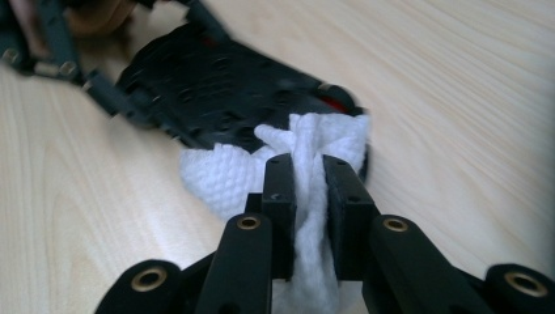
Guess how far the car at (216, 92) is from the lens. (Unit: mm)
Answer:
154 millimetres
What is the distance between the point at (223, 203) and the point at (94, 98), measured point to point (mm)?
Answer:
103 millimetres
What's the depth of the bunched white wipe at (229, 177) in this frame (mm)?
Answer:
105 millimetres
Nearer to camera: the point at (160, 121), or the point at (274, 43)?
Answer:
the point at (160, 121)
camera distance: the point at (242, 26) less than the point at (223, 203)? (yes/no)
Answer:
no
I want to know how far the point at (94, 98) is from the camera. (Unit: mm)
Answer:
153 millimetres
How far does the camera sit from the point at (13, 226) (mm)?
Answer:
153 millimetres
